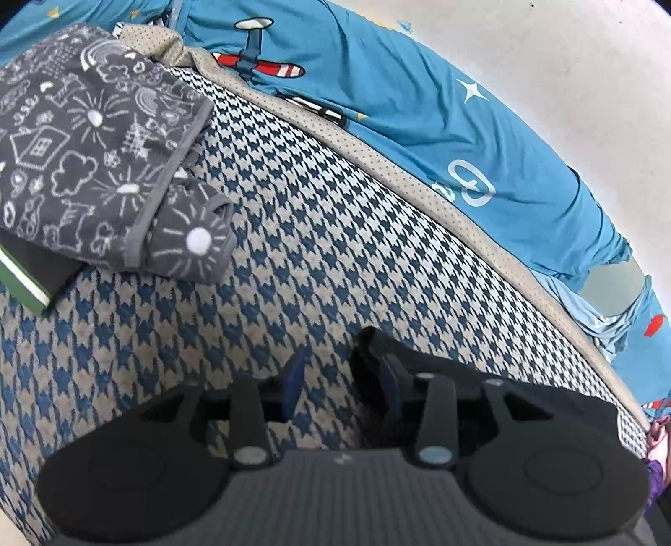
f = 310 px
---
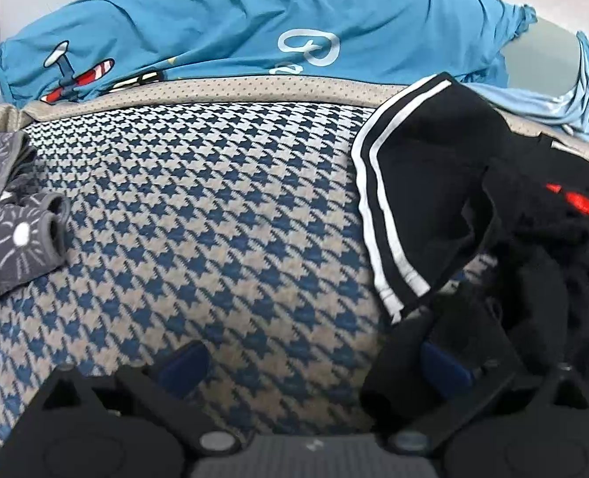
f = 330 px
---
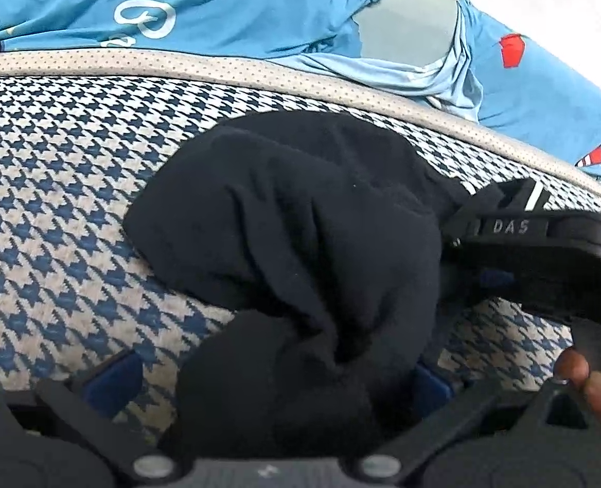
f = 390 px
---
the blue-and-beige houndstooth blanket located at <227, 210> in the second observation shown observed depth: 23.7 cm.
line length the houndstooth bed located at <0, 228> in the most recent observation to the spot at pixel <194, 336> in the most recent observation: 15.3 cm.
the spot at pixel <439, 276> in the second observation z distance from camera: 15.9 cm.
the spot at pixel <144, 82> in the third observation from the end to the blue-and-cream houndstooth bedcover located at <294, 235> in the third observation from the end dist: 20.5 cm.
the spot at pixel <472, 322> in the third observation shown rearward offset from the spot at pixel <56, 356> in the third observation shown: 9.2 cm.
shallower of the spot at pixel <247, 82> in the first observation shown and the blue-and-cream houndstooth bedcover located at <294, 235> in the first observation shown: The blue-and-cream houndstooth bedcover located at <294, 235> in the first observation shown.
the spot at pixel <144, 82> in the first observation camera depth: 18.5 cm.
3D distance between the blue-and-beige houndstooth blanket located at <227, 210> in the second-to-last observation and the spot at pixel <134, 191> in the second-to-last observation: 9.1 cm.
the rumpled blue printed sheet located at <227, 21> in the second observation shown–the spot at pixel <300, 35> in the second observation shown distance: 8.9 cm.
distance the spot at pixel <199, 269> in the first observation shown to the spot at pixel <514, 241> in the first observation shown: 39.9 cm.
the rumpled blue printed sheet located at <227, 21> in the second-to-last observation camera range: 32.7 cm.
